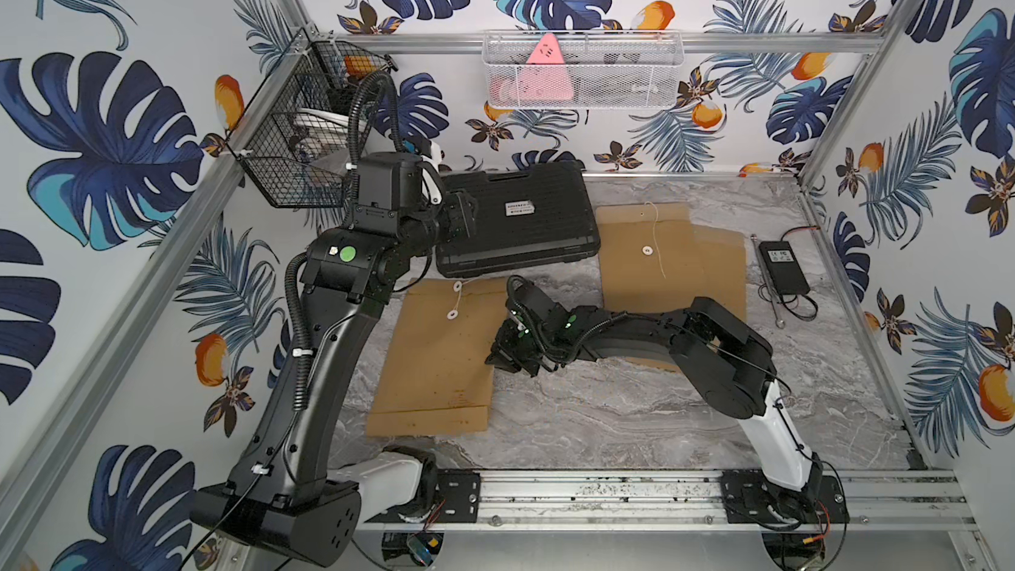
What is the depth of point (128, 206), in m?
0.567
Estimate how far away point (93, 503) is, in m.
0.521
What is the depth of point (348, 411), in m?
0.854
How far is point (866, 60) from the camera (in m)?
0.983
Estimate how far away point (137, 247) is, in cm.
57.8
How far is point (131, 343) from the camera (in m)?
0.533
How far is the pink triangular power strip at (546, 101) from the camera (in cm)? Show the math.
Actual size ~ 9.6 cm
Edges: (522, 101), (570, 101)
Size in the image = 570 - 522 = 48 px
Focal length ~ 450 px
Depth = focal length * actual size / size in the image = 450 * 9.6 / 48 = 90.0 cm
